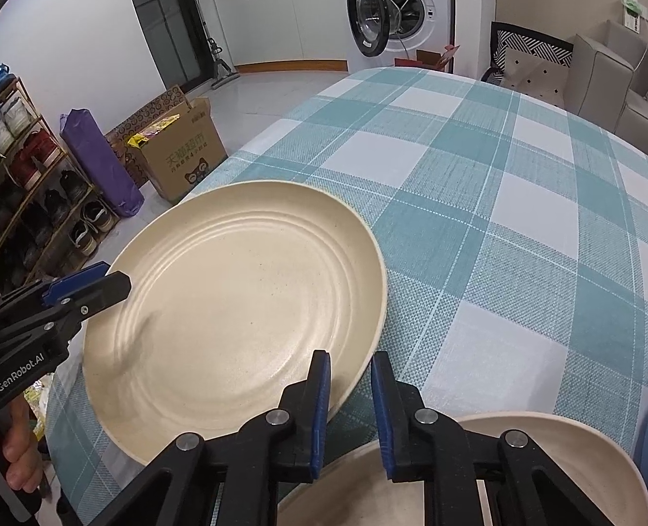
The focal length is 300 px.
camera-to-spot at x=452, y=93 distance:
32.8 cm
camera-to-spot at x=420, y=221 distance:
19.9 cm
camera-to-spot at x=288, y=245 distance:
19.7 cm
